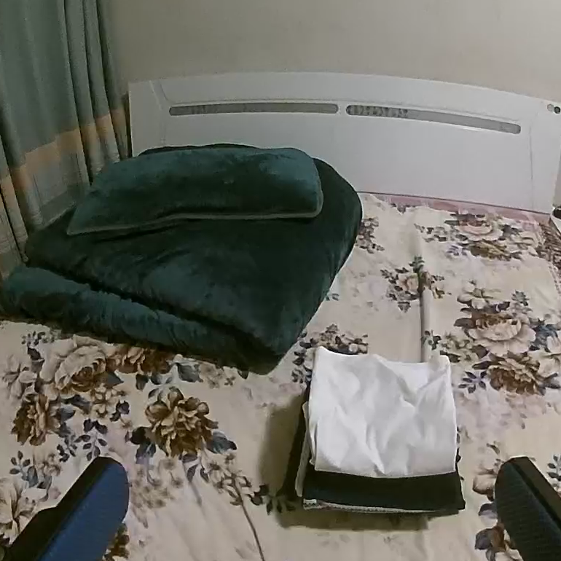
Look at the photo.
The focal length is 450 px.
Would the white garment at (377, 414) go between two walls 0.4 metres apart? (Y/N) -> Y
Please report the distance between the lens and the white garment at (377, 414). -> 0.629 metres
